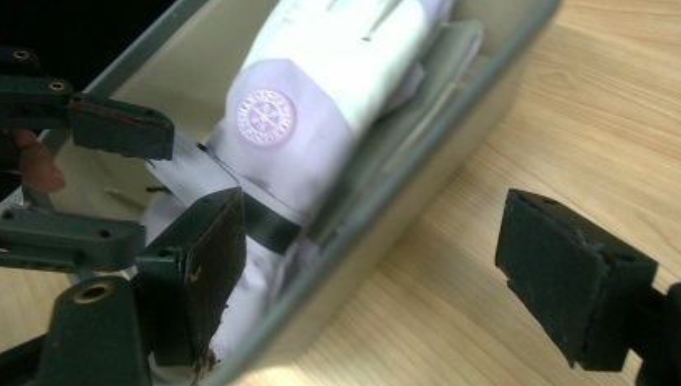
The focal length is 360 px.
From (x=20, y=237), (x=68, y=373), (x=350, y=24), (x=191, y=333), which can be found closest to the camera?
(x=68, y=373)

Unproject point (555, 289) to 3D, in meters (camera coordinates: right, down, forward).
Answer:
(0.046, 0.021, 0.077)

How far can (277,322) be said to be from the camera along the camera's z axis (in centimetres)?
13.1

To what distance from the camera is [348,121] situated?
0.545 feet

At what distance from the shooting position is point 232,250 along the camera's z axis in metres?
0.092

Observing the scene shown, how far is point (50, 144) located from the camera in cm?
21.2

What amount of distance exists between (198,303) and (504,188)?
19.3cm

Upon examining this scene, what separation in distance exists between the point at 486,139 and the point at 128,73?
0.232 meters

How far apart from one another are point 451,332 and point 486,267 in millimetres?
40

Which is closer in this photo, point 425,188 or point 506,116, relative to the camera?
point 425,188

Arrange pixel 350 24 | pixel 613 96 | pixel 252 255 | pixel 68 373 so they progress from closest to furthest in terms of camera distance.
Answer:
pixel 68 373 → pixel 252 255 → pixel 350 24 → pixel 613 96

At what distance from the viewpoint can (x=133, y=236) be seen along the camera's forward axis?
123 mm

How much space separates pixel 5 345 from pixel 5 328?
0.013 metres

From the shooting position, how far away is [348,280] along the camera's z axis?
179mm

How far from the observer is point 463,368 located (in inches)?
7.24

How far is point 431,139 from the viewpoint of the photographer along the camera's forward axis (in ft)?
0.464

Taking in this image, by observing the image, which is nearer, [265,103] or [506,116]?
[265,103]

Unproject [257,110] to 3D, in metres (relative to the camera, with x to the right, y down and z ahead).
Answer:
(-0.042, -0.042, 0.183)

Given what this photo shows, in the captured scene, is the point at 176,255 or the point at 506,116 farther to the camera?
the point at 506,116

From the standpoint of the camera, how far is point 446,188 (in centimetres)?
22.4

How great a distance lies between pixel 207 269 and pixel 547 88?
24.0 cm

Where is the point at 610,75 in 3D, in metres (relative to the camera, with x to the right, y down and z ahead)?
(0.168, -0.073, 0.225)

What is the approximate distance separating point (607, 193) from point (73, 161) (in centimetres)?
31.7
